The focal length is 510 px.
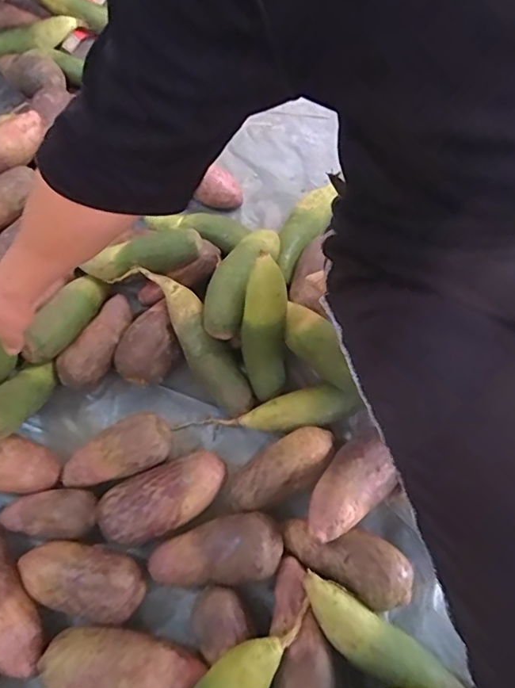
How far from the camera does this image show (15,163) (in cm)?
80.5

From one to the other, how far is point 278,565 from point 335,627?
0.087 metres

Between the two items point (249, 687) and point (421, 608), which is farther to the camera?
point (421, 608)

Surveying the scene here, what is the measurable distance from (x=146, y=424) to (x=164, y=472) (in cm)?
6.1

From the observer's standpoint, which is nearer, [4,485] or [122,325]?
[4,485]

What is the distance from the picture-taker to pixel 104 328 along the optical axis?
704 mm

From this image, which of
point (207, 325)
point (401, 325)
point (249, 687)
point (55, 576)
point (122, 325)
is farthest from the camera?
point (122, 325)

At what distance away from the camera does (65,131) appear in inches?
12.52

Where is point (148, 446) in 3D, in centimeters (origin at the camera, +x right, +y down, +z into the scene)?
(-12.9, 12.1, 61.3)

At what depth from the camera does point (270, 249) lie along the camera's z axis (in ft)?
2.322

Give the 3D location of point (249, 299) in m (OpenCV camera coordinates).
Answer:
(-0.010, -0.054, 0.615)

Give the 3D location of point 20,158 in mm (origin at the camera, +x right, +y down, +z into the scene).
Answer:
(-373, -292, 805)

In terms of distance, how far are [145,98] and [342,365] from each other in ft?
1.442

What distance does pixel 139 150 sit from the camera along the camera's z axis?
286mm

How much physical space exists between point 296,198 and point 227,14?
0.680m

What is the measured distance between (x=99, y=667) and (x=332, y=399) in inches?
14.54

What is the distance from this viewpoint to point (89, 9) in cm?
106.2

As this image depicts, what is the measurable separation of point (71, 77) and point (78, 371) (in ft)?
2.106

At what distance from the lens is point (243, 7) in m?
0.198

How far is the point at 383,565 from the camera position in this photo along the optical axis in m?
0.541

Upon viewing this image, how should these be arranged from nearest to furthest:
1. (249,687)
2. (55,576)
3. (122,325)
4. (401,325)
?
(401,325)
(249,687)
(55,576)
(122,325)

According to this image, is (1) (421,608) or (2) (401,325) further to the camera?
(1) (421,608)

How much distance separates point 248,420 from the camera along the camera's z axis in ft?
2.130
